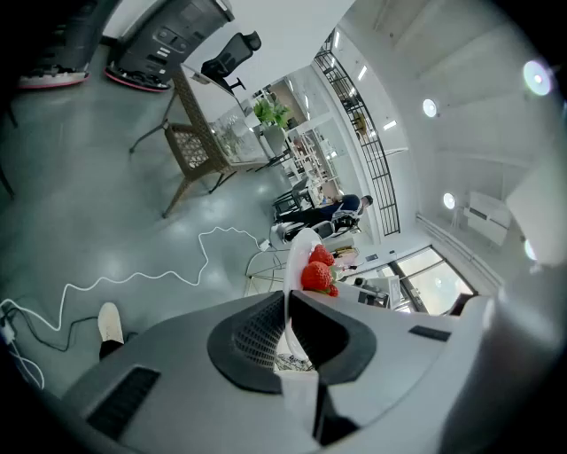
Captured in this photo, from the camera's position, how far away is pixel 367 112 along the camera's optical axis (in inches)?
138.70

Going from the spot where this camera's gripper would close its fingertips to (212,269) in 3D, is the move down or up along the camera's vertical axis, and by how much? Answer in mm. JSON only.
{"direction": "down", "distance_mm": 273}

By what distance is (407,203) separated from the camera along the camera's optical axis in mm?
4443

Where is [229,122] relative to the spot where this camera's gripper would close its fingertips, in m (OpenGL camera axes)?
(-0.316, 0.629, -0.494)

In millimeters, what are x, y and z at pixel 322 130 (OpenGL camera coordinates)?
(1383, 3517, -4224)

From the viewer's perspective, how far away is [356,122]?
3884 mm

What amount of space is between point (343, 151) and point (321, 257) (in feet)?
17.89

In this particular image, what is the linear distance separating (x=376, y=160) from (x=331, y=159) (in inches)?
66.30

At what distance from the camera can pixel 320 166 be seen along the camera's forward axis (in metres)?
4.64

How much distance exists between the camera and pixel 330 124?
13.204ft

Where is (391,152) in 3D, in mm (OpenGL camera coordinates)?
(4070, 2821, -3972)

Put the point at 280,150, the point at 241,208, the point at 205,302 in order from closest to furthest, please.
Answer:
1. the point at 205,302
2. the point at 241,208
3. the point at 280,150

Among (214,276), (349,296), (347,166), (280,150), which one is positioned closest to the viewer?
(349,296)

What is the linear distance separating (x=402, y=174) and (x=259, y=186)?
5644 mm

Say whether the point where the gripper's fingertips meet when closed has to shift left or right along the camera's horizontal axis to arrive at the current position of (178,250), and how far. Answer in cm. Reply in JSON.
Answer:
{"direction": "left", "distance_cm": 70.0}

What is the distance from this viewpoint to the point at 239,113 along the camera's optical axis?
0.78 metres

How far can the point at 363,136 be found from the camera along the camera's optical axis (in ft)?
12.98

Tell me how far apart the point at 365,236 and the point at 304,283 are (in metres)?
6.63

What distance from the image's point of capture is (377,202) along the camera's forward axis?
179.35 inches

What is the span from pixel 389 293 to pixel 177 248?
1.04 m

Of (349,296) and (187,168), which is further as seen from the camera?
(187,168)

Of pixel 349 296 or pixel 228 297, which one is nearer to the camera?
pixel 349 296

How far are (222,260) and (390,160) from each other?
6180 mm

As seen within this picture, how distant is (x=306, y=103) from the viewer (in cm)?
408.8

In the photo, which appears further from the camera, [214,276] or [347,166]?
[347,166]

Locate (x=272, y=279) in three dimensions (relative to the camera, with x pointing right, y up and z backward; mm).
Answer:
(-155, -645, -1534)

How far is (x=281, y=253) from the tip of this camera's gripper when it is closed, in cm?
197.5
